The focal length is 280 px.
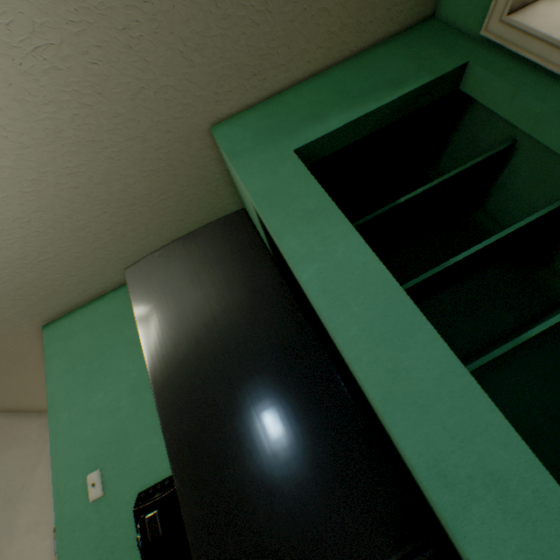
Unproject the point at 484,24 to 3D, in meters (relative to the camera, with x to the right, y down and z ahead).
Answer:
(0.91, -1.13, 1.24)

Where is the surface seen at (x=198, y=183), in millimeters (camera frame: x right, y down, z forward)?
(-473, -558, 1617)

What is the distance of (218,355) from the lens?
97 centimetres

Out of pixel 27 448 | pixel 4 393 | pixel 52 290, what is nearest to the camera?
pixel 52 290

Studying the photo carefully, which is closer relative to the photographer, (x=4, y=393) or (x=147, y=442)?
(x=147, y=442)

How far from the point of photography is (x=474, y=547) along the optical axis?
24.2 inches

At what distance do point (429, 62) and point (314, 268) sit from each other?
3.88ft

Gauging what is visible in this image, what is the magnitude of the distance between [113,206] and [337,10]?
1415 mm

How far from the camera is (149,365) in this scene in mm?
1013

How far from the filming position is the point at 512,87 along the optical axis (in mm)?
1156

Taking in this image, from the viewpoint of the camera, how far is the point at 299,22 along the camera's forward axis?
1204mm

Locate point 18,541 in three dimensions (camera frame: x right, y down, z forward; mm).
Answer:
(-2155, 2155, 2311)

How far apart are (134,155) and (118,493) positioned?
1.71 meters

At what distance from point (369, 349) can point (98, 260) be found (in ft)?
5.57

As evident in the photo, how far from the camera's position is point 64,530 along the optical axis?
1426mm

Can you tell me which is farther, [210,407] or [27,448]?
[27,448]

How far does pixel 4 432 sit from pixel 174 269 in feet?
9.72

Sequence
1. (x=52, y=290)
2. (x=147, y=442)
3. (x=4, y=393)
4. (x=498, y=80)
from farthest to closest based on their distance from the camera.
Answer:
(x=4, y=393) → (x=52, y=290) → (x=147, y=442) → (x=498, y=80)

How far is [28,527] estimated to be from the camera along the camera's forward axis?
7.93 feet

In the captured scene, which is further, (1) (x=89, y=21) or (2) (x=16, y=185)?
(2) (x=16, y=185)

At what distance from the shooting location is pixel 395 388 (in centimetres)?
77

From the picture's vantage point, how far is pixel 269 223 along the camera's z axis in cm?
108

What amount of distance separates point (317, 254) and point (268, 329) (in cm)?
32
